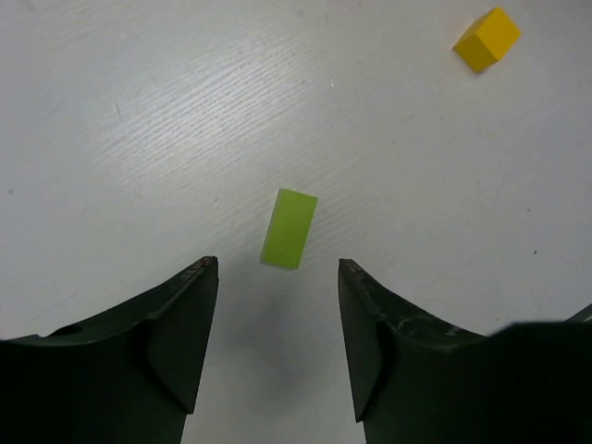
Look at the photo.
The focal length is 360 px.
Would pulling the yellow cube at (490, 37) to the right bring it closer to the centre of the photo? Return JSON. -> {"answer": "no"}
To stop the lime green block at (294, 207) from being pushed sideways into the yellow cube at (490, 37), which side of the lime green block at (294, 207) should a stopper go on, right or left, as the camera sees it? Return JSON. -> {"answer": "right"}
